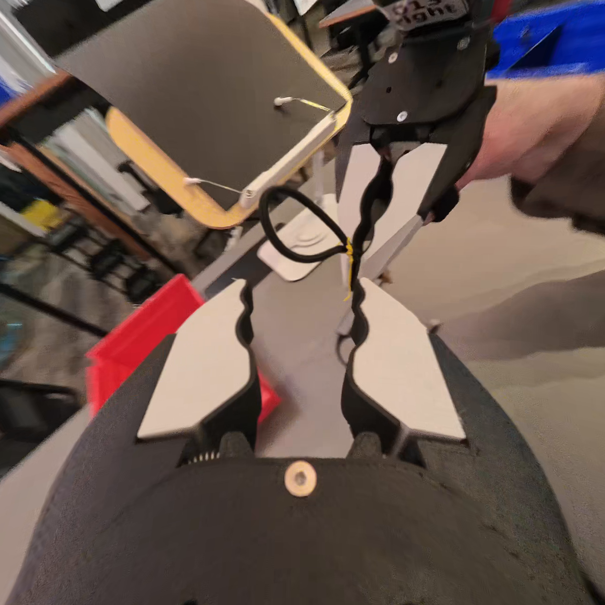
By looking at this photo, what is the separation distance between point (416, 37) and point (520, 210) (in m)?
0.169

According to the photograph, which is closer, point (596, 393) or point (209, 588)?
point (209, 588)

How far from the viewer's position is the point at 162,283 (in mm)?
2166

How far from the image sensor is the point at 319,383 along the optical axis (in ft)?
1.167

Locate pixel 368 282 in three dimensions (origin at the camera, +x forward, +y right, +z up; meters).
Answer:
(0.120, 0.031, 0.010)

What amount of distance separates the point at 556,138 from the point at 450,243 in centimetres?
22.0

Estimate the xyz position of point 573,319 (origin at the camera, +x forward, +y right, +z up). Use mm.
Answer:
(279, 298, -19)

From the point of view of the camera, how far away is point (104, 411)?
2.55 inches

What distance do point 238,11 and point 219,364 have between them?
0.601 metres

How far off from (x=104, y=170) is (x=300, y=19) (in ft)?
9.386

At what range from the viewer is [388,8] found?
0.435ft

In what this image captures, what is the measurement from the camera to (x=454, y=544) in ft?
0.135

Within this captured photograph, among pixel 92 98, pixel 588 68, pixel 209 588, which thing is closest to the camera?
pixel 209 588

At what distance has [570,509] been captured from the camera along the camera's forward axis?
20.9 cm

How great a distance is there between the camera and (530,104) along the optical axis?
0.168 metres

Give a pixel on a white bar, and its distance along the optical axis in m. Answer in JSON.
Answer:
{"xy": [291, 160], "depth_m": 0.379}

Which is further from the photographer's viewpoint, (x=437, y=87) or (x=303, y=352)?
(x=303, y=352)

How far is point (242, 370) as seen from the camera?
7.6cm
